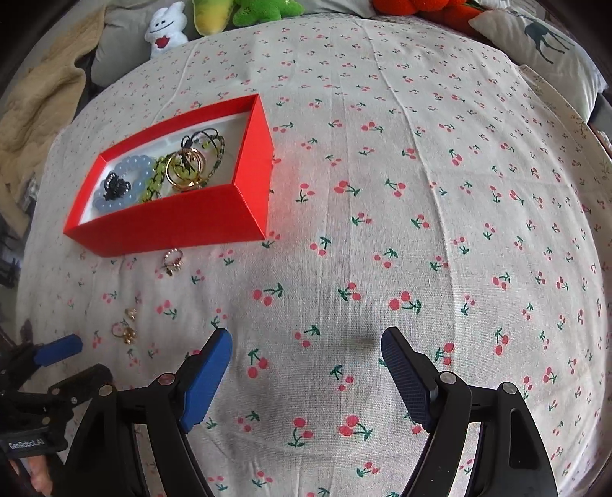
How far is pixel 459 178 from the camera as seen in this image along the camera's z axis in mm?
151

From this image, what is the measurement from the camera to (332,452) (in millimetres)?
98

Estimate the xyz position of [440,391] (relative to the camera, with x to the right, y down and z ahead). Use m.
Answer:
(0.045, 0.042, 0.063)

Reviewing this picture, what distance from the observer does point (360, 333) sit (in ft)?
0.41

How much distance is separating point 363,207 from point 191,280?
0.414ft

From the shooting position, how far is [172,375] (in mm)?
70

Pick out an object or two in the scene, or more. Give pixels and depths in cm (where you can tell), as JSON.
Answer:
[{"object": "deer-print pillow", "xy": [542, 41]}, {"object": "loose ring", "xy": [173, 260]}, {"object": "box", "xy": [168, 226], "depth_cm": 12.8}, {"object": "beige blanket", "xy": [34, 99]}]

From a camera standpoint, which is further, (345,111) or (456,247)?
(345,111)

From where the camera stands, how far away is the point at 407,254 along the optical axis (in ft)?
0.45

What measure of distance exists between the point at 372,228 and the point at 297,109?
0.14 m

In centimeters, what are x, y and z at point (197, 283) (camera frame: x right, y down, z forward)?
(-7.4, 1.0, 14.7)

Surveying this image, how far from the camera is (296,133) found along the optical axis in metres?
0.18

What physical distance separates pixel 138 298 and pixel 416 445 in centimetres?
21.5

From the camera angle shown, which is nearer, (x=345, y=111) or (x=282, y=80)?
(x=345, y=111)

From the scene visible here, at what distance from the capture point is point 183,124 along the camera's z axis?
14.5 centimetres

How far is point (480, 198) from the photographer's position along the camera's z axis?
143 millimetres

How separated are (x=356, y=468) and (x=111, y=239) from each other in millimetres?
227

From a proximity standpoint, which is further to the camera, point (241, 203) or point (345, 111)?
point (345, 111)
